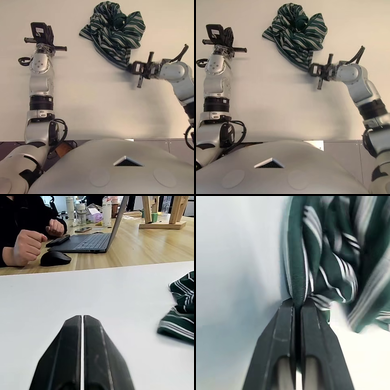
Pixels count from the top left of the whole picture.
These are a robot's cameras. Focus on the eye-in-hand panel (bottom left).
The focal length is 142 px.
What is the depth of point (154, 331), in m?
0.18
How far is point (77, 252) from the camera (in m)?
0.51
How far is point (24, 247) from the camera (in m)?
0.41
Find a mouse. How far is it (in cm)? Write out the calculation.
Position in the image: (56, 258)
Endpoints: (40, 259), (69, 256)
Apparent size = √((69 − 40)² + (259 − 256)²) = 29 px
True size ≈ 8.8 cm
Depth = focal length × true size ÷ apparent size = 142 × 8.8 ÷ 29 = 43.1 cm
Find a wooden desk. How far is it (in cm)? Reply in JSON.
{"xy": [145, 247], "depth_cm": 46.6}
